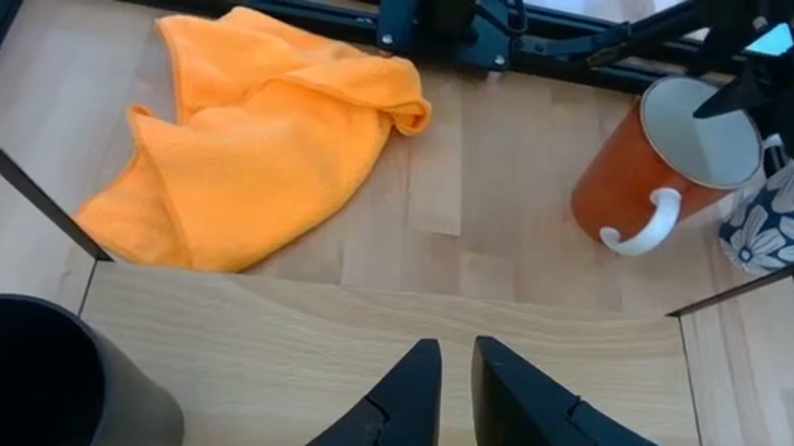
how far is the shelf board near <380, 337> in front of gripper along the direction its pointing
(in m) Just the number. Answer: 0.186
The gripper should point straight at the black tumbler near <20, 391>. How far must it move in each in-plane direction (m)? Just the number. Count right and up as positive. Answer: (-0.174, -0.059)
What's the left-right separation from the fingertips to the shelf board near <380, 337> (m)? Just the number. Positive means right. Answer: -0.032
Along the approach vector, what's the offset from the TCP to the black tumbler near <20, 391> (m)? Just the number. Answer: 0.074
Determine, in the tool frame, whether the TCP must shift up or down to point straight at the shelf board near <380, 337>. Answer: down
